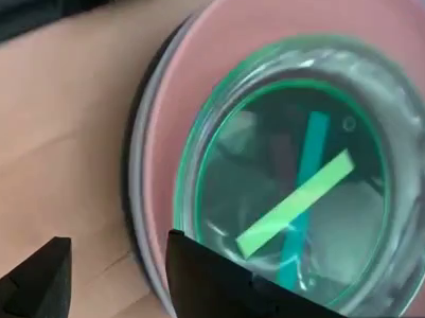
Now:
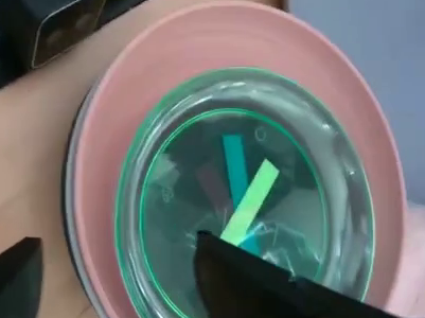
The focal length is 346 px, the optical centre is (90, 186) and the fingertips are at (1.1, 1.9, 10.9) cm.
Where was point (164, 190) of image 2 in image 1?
[230, 148]
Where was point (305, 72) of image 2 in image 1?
[409, 54]
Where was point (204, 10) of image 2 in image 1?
out of view
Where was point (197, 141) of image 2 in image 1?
[284, 107]
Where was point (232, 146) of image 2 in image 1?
[316, 126]
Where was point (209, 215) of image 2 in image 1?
[270, 183]
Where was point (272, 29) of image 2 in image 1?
[387, 2]
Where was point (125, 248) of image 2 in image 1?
[180, 205]
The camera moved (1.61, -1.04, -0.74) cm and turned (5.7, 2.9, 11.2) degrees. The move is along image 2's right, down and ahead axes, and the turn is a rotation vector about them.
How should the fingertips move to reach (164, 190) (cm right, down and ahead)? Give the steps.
In image 1: (230, 148)
Lens distortion: small
Corrected for the turn = (230, 148) rotated by (-5.7, -2.9, -11.2) degrees = (202, 159)
Parallax in x = 202 − 164 = 38 px
Pixels from centre = 202 − 90 = 112 px
Depth = (focal length × move right − pixels from centre × move ahead) / parallax = (346 × 1.61 − 112 × (-0.74)) / 38 = (557.06 − (-82.88)) / 38 = 639.94 / 38 = 16.8 cm
Right of the camera = (x − centre x) × depth / focal length = (164 − 90) × 16.8 / 346 = 3.6 cm
Down from the camera = (y − centre y) × depth / focal length = (190 − 186) × 16.8 / 346 = 0.2 cm
Offset = (right, down, depth) − fingertips = (3.6, 0.2, 16.8) − (1.1, 1.9, 10.9) = (2.5, -1.7, 5.9) cm
Between the fingers? no
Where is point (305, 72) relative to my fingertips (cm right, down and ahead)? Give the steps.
In image 1: (409, 54)
Lens distortion: small
Corrected for the turn = (409, 54) rotated by (-5.7, -2.9, -11.2) degrees = (341, 44)
Parallax in x = 341 − 305 = 36 px
Pixels from centre = 341 − 90 = 251 px
Depth = (focal length × move right − pixels from centre × move ahead) / parallax = (346 × 1.61 − 251 × (-0.74)) / 36 = (557.06 − (-185.74)) / 36 = 742.8 / 36 = 20.6 cm
Right of the camera ≈ 13.0 cm
Down from the camera ≈ -6.9 cm
Offset = (right, down, depth) − fingertips = (13.0, -6.9, 20.6) − (1.1, 1.9, 10.9) = (11.9, -8.8, 9.7) cm
Between the fingers? no
